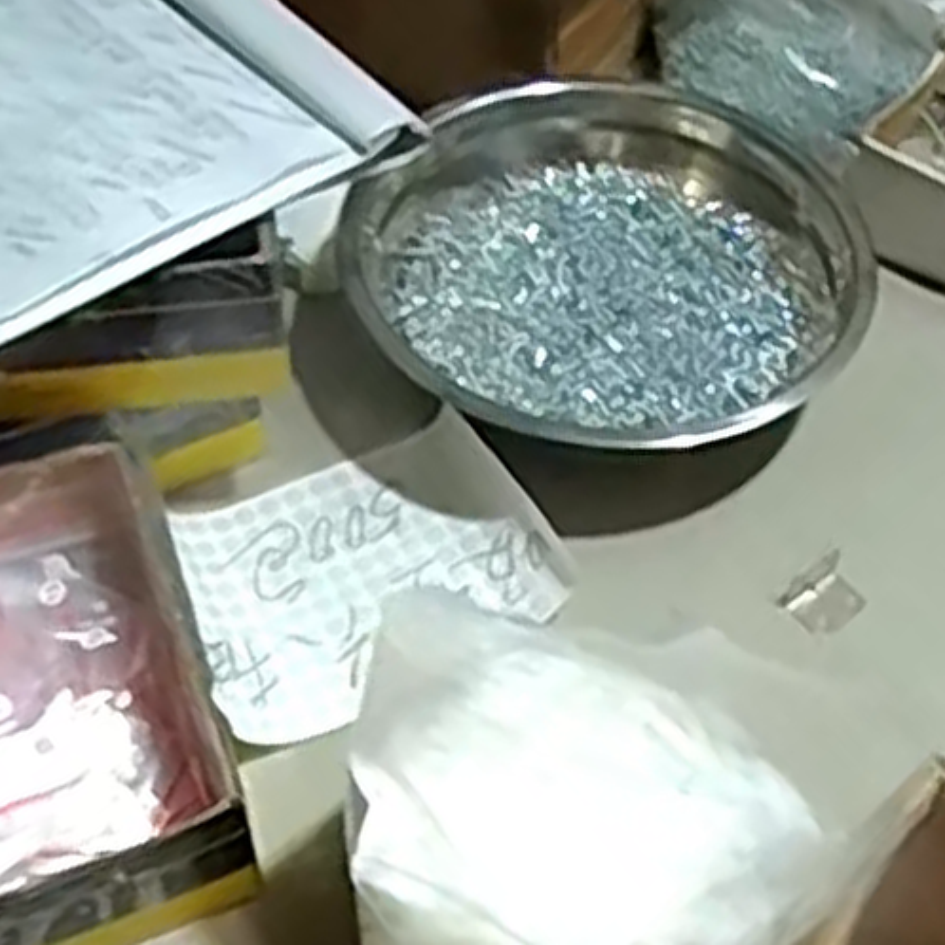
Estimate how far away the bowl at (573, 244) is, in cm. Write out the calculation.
Endpoints: (336, 264), (876, 264)
Physical span: about 26.2 cm
Apparent span = 876 - 336 = 540 px
Focal length: about 1460 px
Distance from the camera = focal length * physical span / apparent span = 1460 * 26.2 / 540 = 70.8 cm
